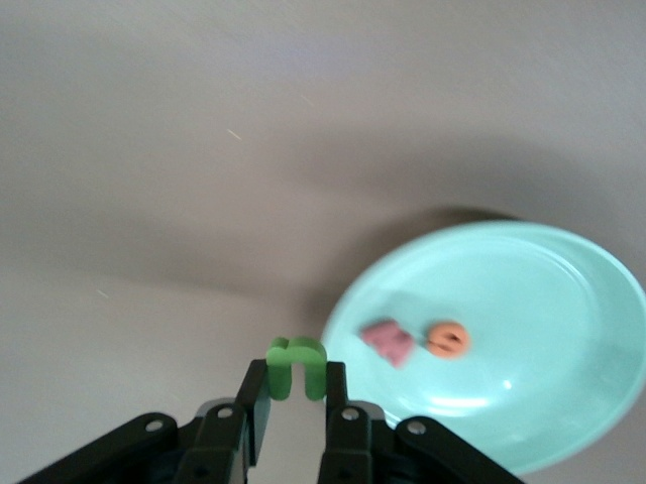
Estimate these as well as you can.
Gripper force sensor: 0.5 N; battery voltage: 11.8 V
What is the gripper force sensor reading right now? 0.5 N
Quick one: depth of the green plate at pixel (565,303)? 24 cm
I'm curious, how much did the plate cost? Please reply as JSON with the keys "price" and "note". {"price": null, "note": "The photo doesn't show what the plate cost, so I can't tell."}
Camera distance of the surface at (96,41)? 20 cm
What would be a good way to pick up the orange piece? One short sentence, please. Close the gripper gently around its outer sides and lift it straight up.
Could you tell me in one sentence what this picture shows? A black robot gripper is by a small green piece shaped like a letter, next to a turquoise plate with a pink piece and an orange piece on it, all on a plain pale surface.
